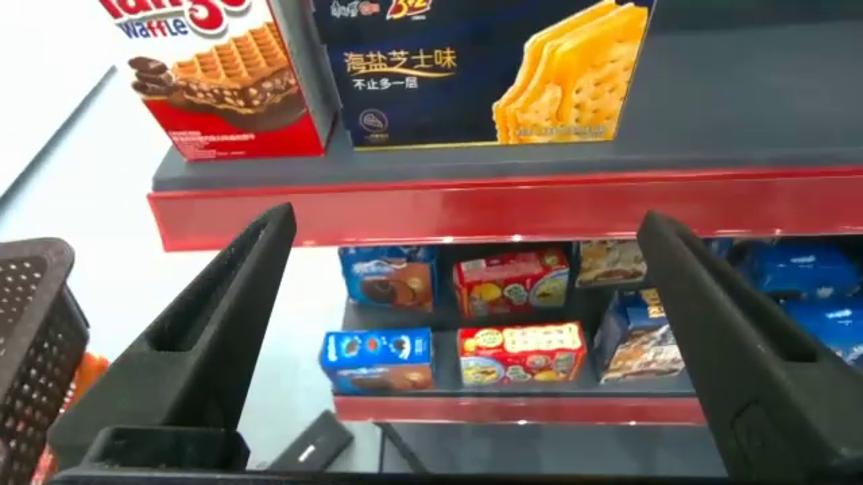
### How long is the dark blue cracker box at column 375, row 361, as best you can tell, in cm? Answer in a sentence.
The longest visible dimension of the dark blue cracker box at column 375, row 361 is 13.9 cm.

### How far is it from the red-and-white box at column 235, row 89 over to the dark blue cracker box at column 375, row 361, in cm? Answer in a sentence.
The vector from the red-and-white box at column 235, row 89 to the dark blue cracker box at column 375, row 361 has a length of 37.3 cm.

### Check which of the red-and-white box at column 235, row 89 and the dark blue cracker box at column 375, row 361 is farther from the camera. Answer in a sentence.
Between the red-and-white box at column 235, row 89 and the dark blue cracker box at column 375, row 361, the one lying at greater depth is the dark blue cracker box.

